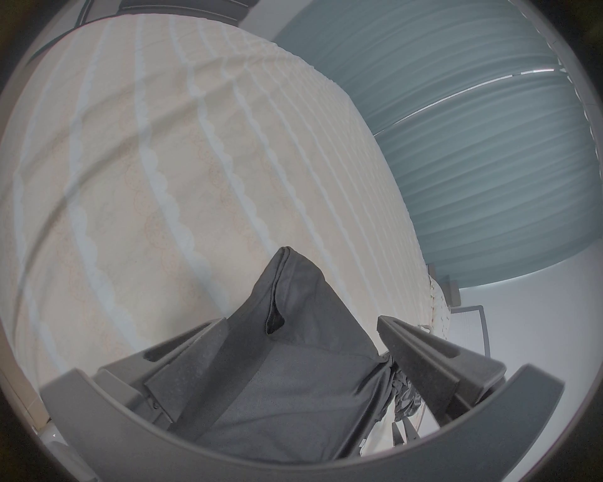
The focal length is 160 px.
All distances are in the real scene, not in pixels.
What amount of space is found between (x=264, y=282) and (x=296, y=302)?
0.044 m

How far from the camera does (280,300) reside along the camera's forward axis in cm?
16.2

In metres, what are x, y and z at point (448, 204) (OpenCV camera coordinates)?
(1.235, -0.306, 1.055)

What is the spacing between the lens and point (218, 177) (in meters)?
0.153

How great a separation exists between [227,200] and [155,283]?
10.1 cm

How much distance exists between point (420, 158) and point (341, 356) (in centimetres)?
149.2

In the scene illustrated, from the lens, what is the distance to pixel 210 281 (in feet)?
0.418

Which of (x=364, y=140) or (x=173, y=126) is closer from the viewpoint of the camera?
(x=173, y=126)

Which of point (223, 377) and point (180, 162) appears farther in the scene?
point (180, 162)

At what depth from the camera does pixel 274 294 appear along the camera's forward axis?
0.524ft

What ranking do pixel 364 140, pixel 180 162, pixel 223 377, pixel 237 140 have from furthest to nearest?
pixel 364 140 → pixel 237 140 → pixel 180 162 → pixel 223 377

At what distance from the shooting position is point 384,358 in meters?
0.287

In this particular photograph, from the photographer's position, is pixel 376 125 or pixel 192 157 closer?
pixel 192 157

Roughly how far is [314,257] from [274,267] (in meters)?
0.074

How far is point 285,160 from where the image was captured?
232mm

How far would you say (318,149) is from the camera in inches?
12.40

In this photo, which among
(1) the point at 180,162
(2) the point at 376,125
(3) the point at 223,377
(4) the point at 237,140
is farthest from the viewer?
(2) the point at 376,125

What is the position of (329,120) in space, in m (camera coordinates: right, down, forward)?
(0.086, -0.360, 0.417)

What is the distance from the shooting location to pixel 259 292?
151 millimetres

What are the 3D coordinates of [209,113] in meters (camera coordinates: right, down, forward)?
(-0.115, -0.160, 0.155)

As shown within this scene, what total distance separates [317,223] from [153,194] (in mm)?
206

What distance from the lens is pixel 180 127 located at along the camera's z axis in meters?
0.128

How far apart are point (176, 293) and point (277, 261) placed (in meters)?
0.100
